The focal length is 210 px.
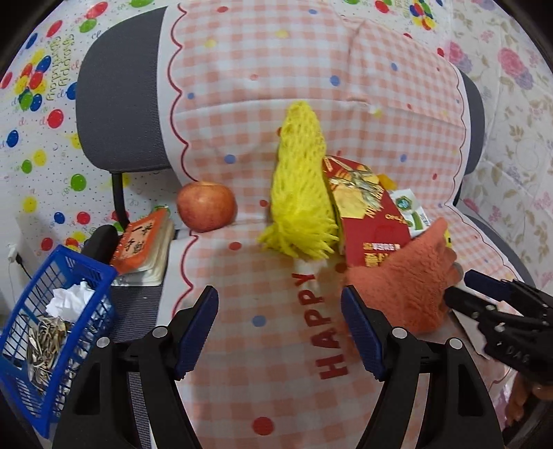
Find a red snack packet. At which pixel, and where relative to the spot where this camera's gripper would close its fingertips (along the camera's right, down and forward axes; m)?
[366,214], offset (0.085, -0.055, 0.062)

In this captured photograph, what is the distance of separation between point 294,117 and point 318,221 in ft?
0.361

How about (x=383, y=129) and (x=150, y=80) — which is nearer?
(x=150, y=80)

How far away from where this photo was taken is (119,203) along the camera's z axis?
268mm

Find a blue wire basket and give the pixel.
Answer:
[52,328]

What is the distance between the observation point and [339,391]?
0.404ft

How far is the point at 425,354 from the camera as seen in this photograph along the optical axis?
0.061m

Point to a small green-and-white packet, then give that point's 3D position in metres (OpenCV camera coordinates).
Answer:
(411, 211), at (0.155, -0.028, 0.212)

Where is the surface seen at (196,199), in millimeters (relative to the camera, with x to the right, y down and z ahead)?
(-101, -44, 247)

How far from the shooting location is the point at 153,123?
211mm

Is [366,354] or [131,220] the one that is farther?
[131,220]

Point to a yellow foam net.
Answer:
[299, 187]

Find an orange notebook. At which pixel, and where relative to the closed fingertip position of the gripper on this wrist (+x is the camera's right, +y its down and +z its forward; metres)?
(145, 245), offset (-0.145, -0.023, 0.071)

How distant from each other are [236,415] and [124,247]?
0.735 feet

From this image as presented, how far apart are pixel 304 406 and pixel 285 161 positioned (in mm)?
197

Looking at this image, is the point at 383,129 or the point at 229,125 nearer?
the point at 229,125

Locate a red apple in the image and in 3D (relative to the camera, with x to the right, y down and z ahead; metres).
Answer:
[206, 206], at (-0.088, -0.035, 0.252)

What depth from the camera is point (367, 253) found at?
17.3 centimetres

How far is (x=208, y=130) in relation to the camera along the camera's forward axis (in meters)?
0.233

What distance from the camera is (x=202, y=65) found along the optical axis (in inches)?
7.34

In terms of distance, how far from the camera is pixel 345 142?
28.1cm

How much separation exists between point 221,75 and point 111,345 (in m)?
0.275

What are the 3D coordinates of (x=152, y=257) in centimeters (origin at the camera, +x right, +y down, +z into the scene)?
(-13.3, 2.4, 19.8)
